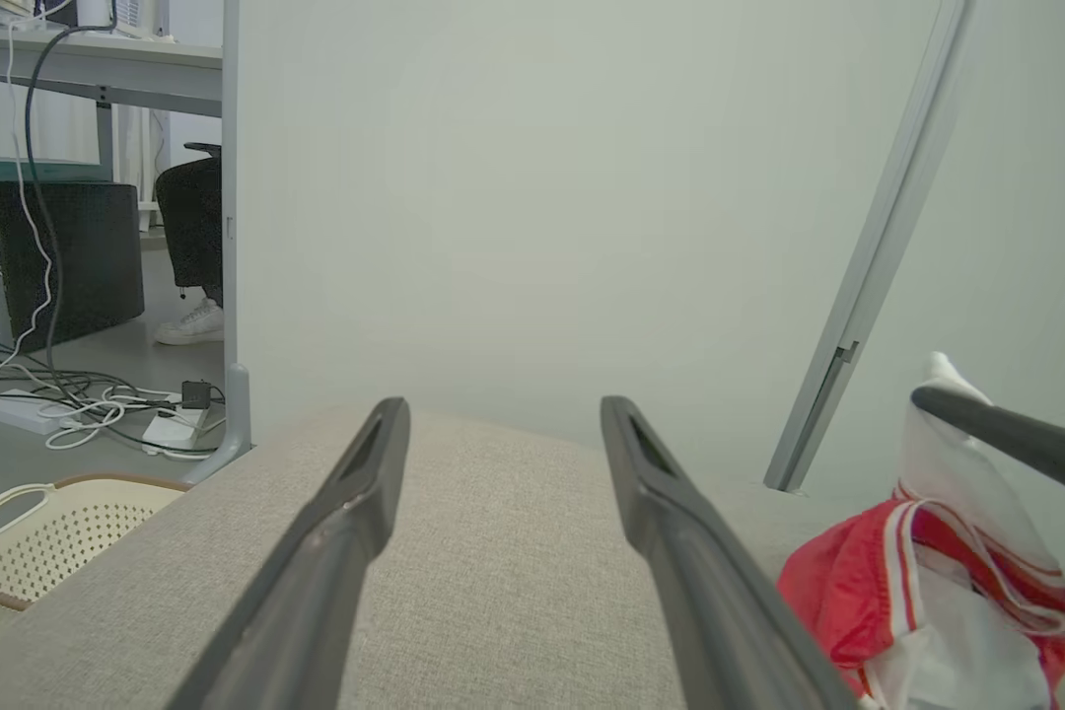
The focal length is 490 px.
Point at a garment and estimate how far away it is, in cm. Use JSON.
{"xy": [187, 183], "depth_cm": 131.8}
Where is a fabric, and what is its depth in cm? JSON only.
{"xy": [512, 619], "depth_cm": 27.8}
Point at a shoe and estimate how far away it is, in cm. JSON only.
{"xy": [201, 326], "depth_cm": 160.0}
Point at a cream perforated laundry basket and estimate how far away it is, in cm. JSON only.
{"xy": [4, 565], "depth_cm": 55.5}
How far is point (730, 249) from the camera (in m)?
0.697
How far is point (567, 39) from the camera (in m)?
0.651
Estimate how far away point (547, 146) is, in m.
0.693
